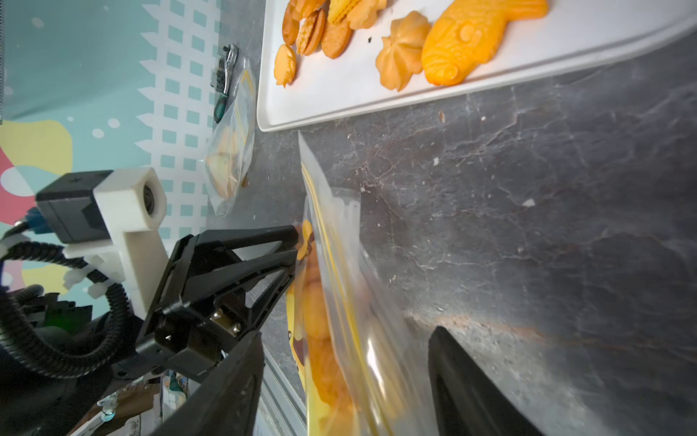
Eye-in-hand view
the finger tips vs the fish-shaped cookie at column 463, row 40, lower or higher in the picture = lower
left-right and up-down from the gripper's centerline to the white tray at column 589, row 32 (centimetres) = 10.0 to the right, 10.4 up
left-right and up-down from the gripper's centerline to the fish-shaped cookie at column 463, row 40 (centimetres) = 6.1 to the right, 10.5 up
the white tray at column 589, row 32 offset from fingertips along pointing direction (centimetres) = 5.8
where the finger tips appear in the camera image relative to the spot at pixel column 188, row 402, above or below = above
